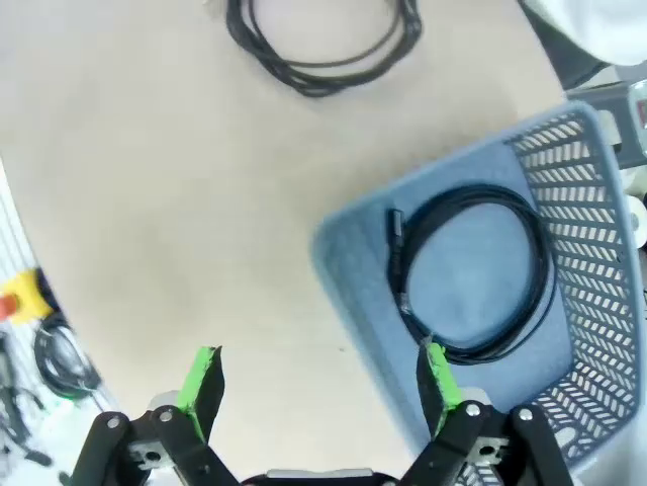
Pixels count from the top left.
Input: Tell me the distance from the viewpoint to the spot at pixel (184, 435). Reply in plain English.
Output: Somewhere near 81 millimetres.
Input: depth of the spot at pixel (44, 96)
Reply in plain English.
Output: Looks like 291 millimetres.
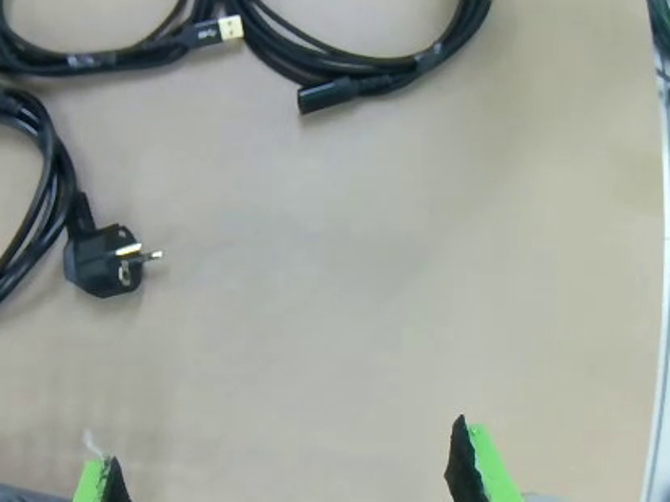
Input: Tell me the distance from the viewpoint to the spot at pixel (197, 293). Reply in plain English.
Output: Somewhere near 318 millimetres.
Input: depth of the spot at pixel (98, 176)
Reply in plain English.
Output: Looks like 325 millimetres.
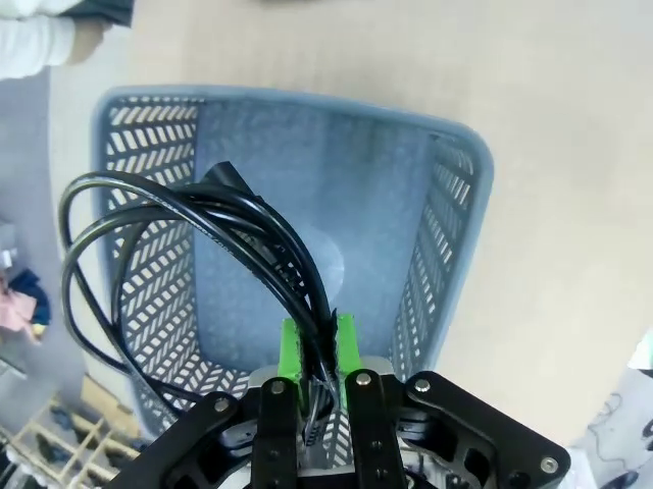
Input: Tell me the distance from the viewpoint to the spot at pixel (542, 414). Reply in plain English.
Output: Somewhere near 366 millimetres.
Input: depth of the spot at pixel (479, 148)
Reply in plain English.
Output: Looks like 153 millimetres.
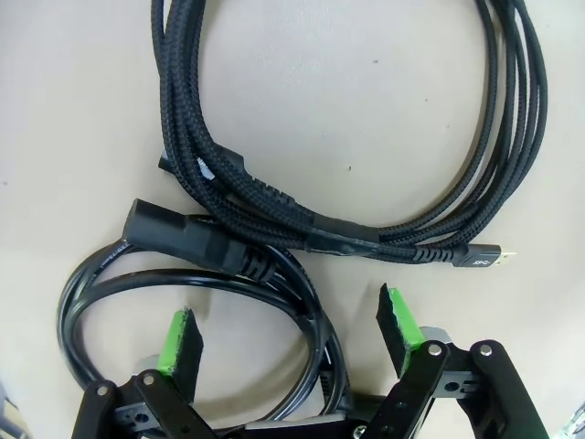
Input: Tell me the distance from the viewpoint to the spot at pixel (14, 299). Reply in plain English.
Output: Somewhere near 146 millimetres.
Input: depth of the spot at pixel (503, 98)
Reply in plain English.
Output: Looks like 127 millimetres.
